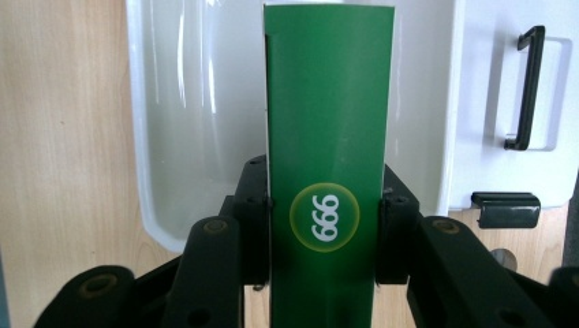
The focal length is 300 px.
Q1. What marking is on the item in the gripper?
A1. It has white looping digits, like 999 or 666, inside a yellowish-green circle.

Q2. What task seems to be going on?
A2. Moving a green box over a white bin

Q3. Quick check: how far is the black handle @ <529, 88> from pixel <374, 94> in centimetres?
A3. About 25.7 cm.

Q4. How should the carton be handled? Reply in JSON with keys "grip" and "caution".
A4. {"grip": "hold it by its two opposite long sides", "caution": "squeeze gently so it isn't crushed"}

